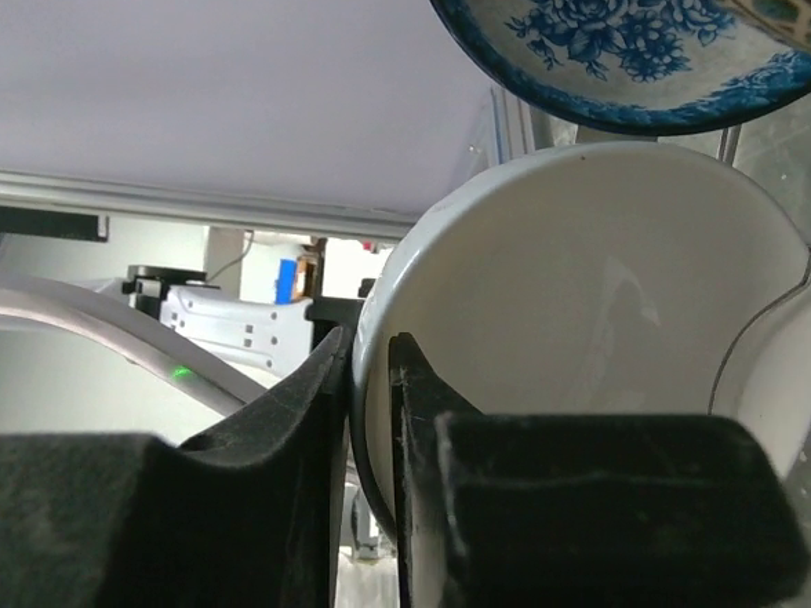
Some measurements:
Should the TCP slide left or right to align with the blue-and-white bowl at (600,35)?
Right.
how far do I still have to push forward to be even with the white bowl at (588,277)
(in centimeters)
1.7 cm.
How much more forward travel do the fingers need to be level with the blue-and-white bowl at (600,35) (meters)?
0.077 m.
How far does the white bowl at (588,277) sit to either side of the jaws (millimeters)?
Right by 59 mm.
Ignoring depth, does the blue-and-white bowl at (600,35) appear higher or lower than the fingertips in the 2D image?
Higher.
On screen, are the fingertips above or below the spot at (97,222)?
Below.
